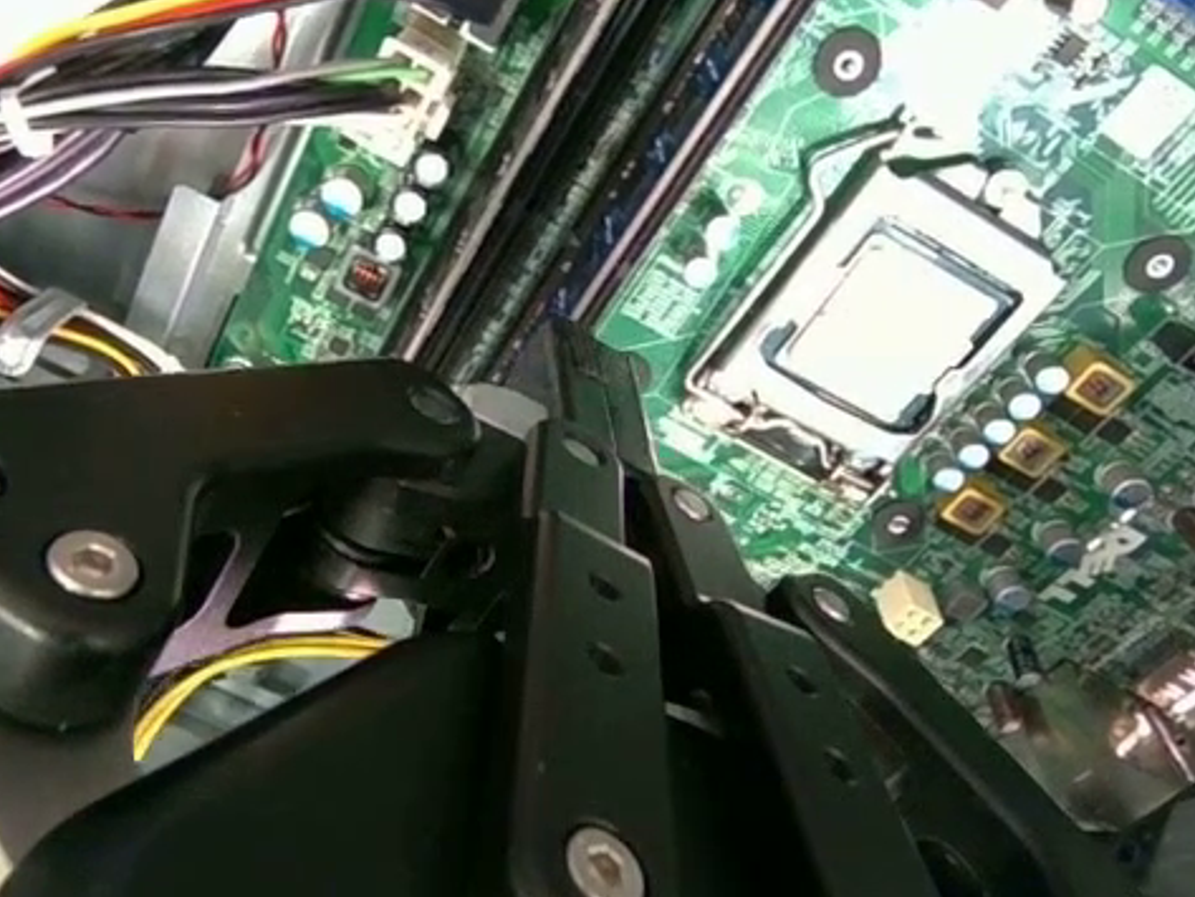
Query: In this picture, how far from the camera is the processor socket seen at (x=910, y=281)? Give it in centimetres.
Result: 19.4 centimetres.
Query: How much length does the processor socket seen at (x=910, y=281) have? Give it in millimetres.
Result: 70 millimetres.
